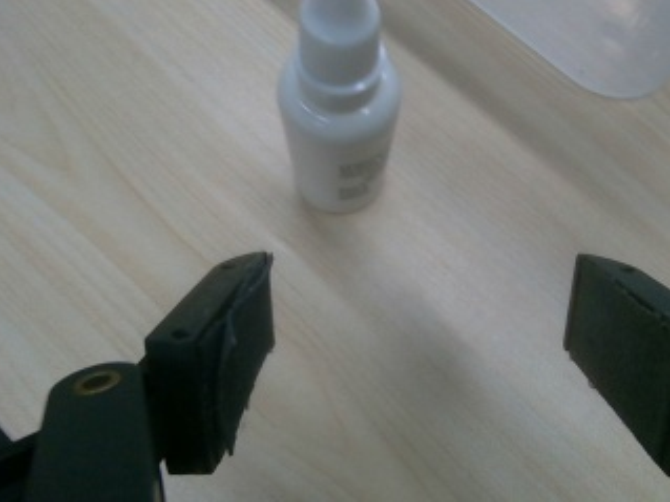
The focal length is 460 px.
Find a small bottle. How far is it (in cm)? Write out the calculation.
Position in the image: (339, 106)
Endpoints: (278, 106), (400, 106)
Size in pixels = 400 - 278 = 122 px
Real size ≈ 2.9 cm
Depth = focal length * real size / size in pixels = 460 * 2.9 / 122 = 10.9 cm
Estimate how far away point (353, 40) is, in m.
0.090
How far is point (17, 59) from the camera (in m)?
0.162
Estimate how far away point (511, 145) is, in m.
0.168
